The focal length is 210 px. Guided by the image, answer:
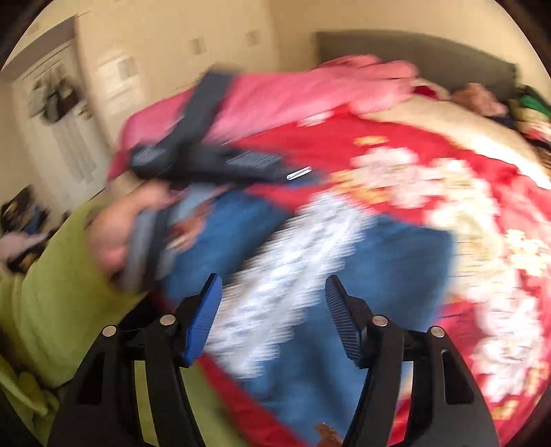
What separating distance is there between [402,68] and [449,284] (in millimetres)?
1657

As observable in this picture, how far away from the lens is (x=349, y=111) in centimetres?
57.7

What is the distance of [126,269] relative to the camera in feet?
0.48

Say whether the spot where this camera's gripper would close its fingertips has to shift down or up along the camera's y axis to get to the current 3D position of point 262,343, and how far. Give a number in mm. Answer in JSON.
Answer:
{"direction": "down", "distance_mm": 64}

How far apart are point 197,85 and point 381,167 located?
0.31 metres

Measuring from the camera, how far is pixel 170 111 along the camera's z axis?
46.6 centimetres

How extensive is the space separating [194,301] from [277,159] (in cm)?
10.8

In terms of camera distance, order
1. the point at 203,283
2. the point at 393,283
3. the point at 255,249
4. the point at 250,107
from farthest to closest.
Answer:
the point at 250,107 > the point at 255,249 > the point at 203,283 > the point at 393,283

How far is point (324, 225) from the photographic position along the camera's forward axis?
0.21 m

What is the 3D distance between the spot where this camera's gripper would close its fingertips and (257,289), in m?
0.06

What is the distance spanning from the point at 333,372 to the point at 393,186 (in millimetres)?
271

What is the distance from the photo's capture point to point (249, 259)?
229mm

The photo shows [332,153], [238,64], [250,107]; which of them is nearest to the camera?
[332,153]

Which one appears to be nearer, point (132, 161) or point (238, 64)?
point (132, 161)

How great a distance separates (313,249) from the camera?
0.20 metres

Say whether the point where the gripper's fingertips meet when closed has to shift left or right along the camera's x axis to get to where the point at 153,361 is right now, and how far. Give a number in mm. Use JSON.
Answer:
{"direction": "left", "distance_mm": 42}

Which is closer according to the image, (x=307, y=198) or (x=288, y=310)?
(x=288, y=310)

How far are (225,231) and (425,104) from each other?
4.347ft

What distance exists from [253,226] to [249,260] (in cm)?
4.8

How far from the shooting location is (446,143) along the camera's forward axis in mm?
349

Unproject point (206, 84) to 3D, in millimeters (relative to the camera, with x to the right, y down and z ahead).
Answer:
(-56, -118, 142)

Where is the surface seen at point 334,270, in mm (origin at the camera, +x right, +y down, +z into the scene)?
(56, 41, 188)

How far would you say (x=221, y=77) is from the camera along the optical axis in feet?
0.47

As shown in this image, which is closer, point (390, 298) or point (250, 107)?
point (390, 298)

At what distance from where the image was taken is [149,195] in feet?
0.45

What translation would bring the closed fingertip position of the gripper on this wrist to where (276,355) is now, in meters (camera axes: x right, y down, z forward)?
(0.001, 0.071, 0.023)

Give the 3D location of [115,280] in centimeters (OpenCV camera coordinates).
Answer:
(-14.2, 4.9, 14.7)
